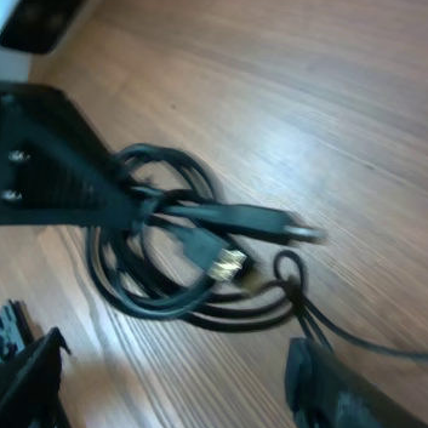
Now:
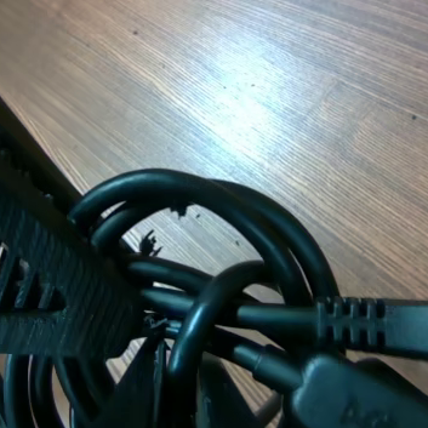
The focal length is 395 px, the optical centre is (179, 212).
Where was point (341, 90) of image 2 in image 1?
[319, 148]
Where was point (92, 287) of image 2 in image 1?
[120, 201]
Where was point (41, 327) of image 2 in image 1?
[98, 214]
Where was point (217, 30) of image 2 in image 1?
[233, 107]
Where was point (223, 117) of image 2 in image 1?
[233, 168]
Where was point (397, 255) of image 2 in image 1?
[355, 269]
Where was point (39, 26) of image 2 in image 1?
[102, 102]
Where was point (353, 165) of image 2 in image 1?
[325, 202]
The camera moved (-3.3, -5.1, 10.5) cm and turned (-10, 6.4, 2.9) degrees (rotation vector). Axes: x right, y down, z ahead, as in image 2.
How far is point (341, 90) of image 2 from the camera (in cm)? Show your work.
In image 1: (319, 148)
Lens distortion: small
Without the rotation = (319, 148) rotated by (10, -6.4, -2.9) degrees = (271, 72)
Shift in x = 271 - 341 = -70 px
Pixels from centre = 271 - 179 = 92 px
Depth = (focal length * move right - pixels from centre * move ahead) / shift = (395 * (-3.3) - 92 * 10.5) / (-70) = (-1303.5 - 966) / (-70) = -2269.5 / (-70) = 32.4 cm
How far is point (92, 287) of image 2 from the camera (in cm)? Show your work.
In image 1: (120, 201)
Lens distortion: small
Without the rotation = (120, 201) rotated by (10, -6.4, -2.9) degrees = (70, 134)
Shift in y = 134 - 287 = -153 px
Pixels from centre = 134 - 212 = -78 px
Depth = (focal length * move down - pixels from centre * move ahead) / shift = (395 * (-5.1) - (-78) * 10.5) / (-153) = (-2014.5 - (-819)) / (-153) = -1195.5 / (-153) = 7.8 cm
